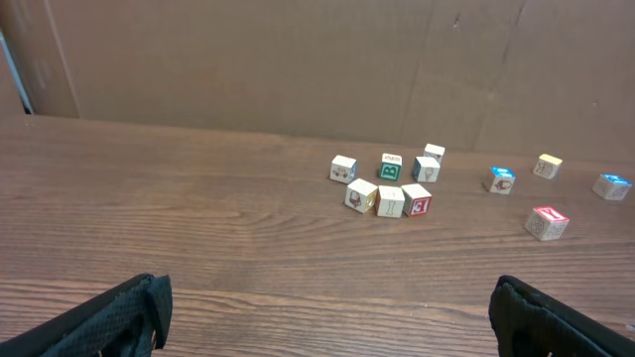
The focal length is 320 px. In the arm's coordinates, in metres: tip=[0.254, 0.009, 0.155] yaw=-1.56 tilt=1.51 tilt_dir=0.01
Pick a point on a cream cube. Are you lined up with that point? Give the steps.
Cream cube: pixel (546, 224)
Spot straight below the gripper: below the image
Offset right in the image ≈ 0.292 m
Offset up in the image ≈ 0.246 m
Image right, in the arm's axes = (cos(yaw), sin(yaw)) = (cos(-1.56), sin(-1.56)) = (0.011, -1.000)
Image up, in the arm's axes = (-sin(yaw), cos(yaw)) = (1.000, 0.011)
Move = offset right * image right + offset up * image up = 0.292 * (0.011, -1.000) + 0.246 * (1.000, 0.011) = (0.249, -0.289) m
New position = tip + move = (0.254, 0.009) + (0.249, -0.289) = (0.503, -0.280) m
Length of the move = sqrt(0.249^2 + (-0.289)^2) = 0.381 m
Lined up (within 0.02 m)? 0.381 >= 0.02, so no
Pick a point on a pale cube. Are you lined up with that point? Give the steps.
Pale cube: pixel (360, 198)
Spot straight below the gripper: below the image
Offset right in the image ≈ 0.066 m
Offset up in the image ≈ 0.275 m
Image right, in the arm's axes = (cos(yaw), sin(yaw)) = (cos(-1.56), sin(-1.56)) = (0.011, -1.000)
Image up, in the arm's axes = (-sin(yaw), cos(yaw)) = (1.000, 0.011)
Move = offset right * image right + offset up * image up = 0.066 * (0.011, -1.000) + 0.275 * (1.000, 0.011) = (0.276, -0.063) m
New position = tip + move = (0.254, 0.009) + (0.276, -0.063) = (0.530, -0.054) m
Length of the move = sqrt(0.276^2 + (-0.063)^2) = 0.283 m
Lined up (within 0.02 m)? 0.283 >= 0.02, so no
